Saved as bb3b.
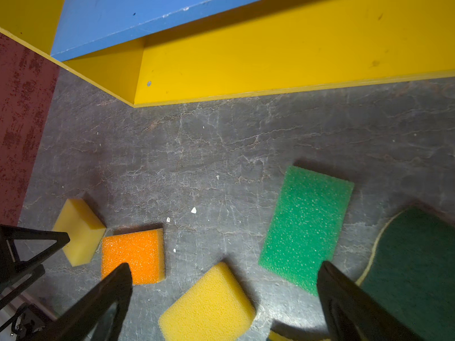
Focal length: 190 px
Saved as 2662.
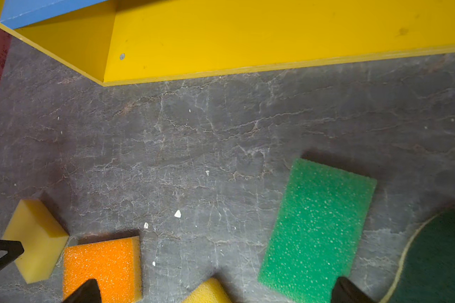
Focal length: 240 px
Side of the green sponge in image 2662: right.
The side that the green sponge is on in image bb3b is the right.
